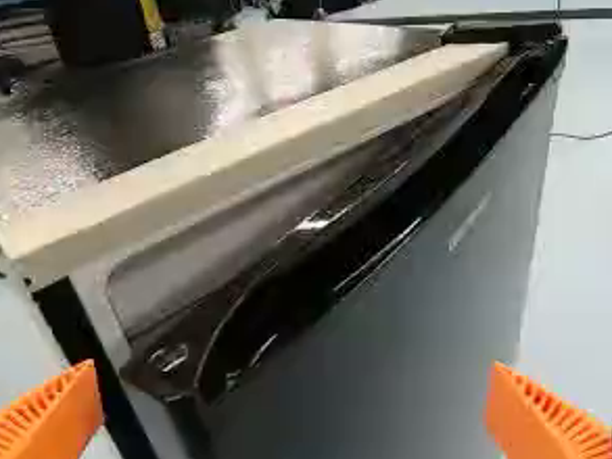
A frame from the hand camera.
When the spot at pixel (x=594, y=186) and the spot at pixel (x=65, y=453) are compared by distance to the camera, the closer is the spot at pixel (x=65, y=453).
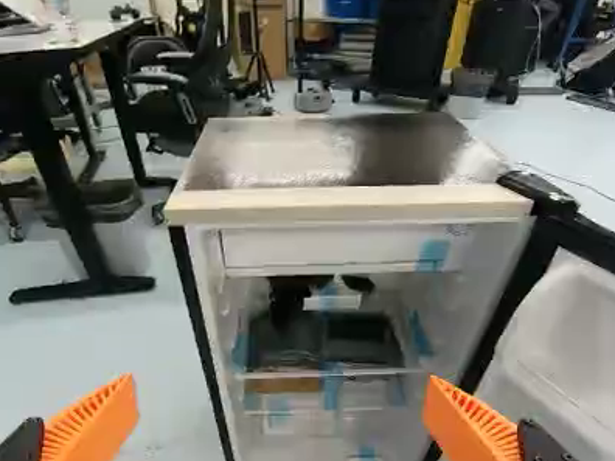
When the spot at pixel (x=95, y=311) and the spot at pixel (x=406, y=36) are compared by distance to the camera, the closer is the spot at pixel (x=95, y=311).
